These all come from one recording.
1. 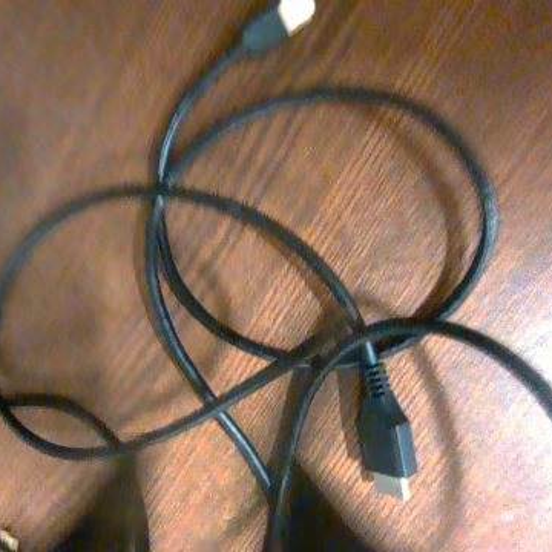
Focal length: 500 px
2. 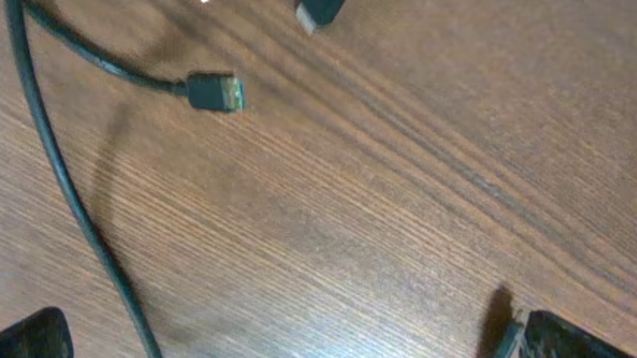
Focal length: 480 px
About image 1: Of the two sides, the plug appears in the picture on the right.
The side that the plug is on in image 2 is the left.
